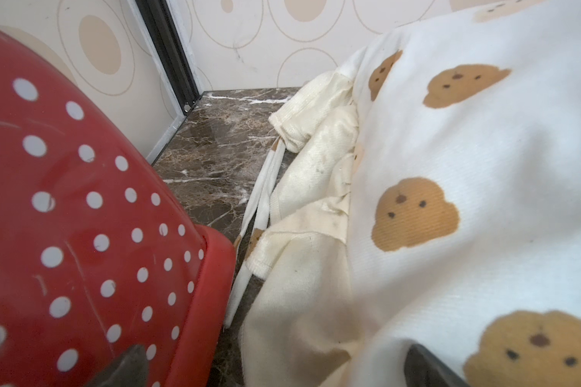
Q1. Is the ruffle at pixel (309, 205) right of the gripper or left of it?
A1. right

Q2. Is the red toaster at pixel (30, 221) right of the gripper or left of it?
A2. left

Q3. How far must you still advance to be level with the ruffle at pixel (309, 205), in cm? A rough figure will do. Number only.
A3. 10

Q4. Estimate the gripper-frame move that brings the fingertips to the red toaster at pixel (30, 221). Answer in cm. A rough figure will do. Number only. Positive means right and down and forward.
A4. -8, -5, 1

